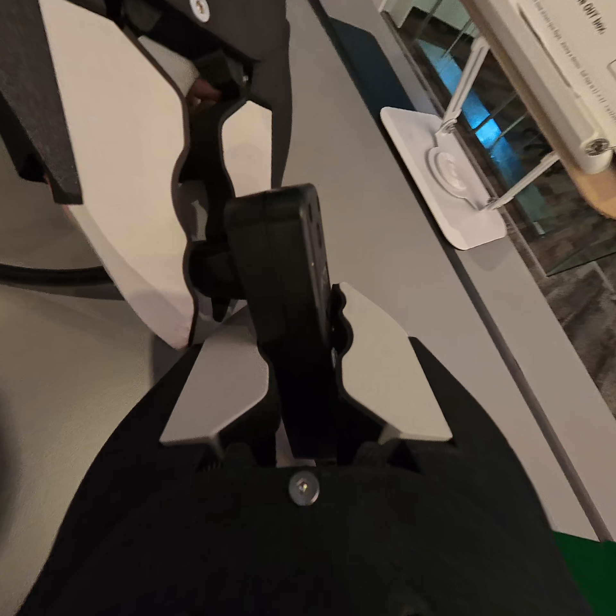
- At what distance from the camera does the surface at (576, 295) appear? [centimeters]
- 225.6 centimeters
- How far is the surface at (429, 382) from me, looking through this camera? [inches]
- 3.1 inches
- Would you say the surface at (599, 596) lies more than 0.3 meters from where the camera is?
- No
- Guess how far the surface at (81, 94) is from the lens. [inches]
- 2.4 inches
